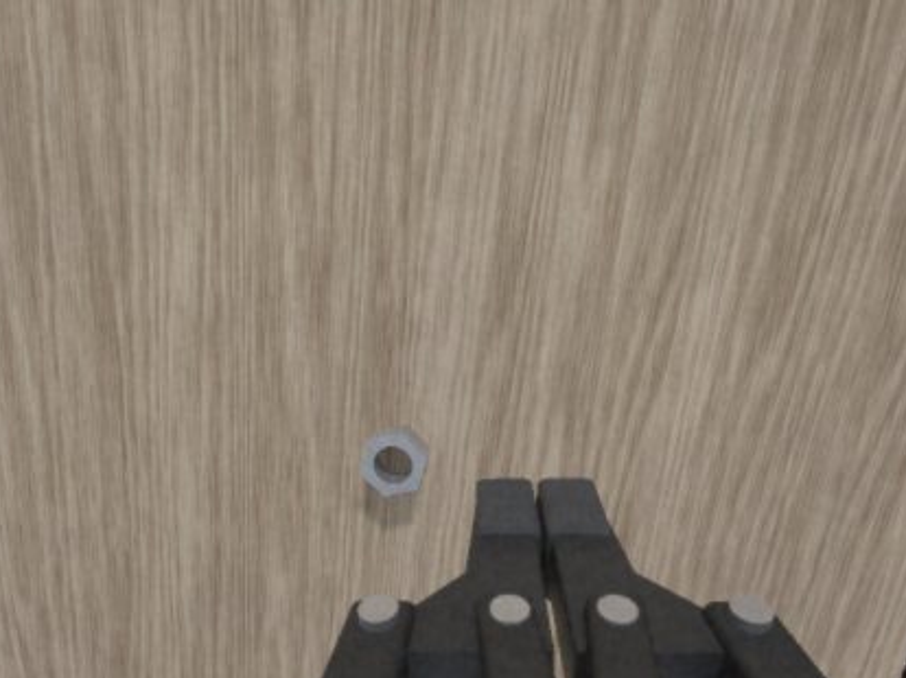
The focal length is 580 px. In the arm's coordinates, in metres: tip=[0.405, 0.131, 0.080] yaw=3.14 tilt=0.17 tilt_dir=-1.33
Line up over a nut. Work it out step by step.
Nut: pixel (386, 475)
Going straight down, the gripper lands at: (517, 395)
Error right in the picture ≈ -0.042 m
Error up in the picture ≈ -0.025 m
Picture right, in the arm's axes = (cos(yaw), sin(yaw)) = (cos(3.14), sin(3.14)) = (-1.000, 0.002)
Picture up, in the arm's axes = (-sin(yaw), cos(yaw)) = (-0.002, -1.000)
Move = error right × picture right + error up × picture up = -0.042 × (-1.000, 0.002) + (-0.025) × (-0.002, -1.000) = (0.042, 0.025) m
Goal = tip + move = (0.405, 0.131) + (0.042, 0.025) = (0.447, 0.156) m
Distance to move = √(0.042² + 0.025²) = 0.049 m
Lined up to begin with (within 0.02 m)? 0.049 ≥ 0.02, so no
